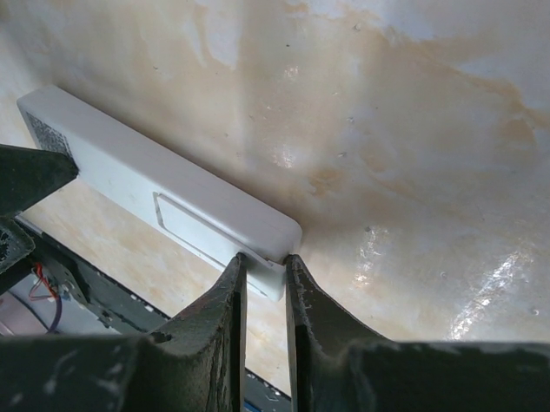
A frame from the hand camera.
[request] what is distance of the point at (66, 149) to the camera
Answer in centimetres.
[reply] 18
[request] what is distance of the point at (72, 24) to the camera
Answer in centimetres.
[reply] 15
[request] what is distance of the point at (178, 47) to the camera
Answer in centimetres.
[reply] 13
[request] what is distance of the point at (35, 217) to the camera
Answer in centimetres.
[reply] 36
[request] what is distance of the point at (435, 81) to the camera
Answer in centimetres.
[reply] 9
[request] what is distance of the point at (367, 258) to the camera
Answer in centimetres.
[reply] 14
